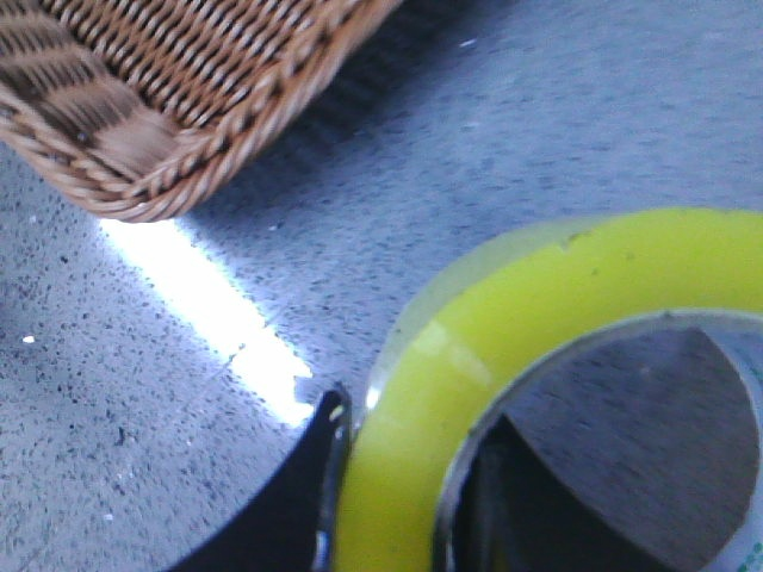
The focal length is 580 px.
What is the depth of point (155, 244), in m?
0.25
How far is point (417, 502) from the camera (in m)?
0.08
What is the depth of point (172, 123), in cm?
24.3
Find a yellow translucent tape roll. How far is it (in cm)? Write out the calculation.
Location: (541, 286)
Edges: (342, 494), (710, 210)
Span in the image = √((710 − 342)² + (494 − 210)²) = 465 px
Physical span ≈ 6.8 cm
Distance from the camera = focal length × physical span / span in the image = 580 × 6.8 / 465 = 8.5 cm
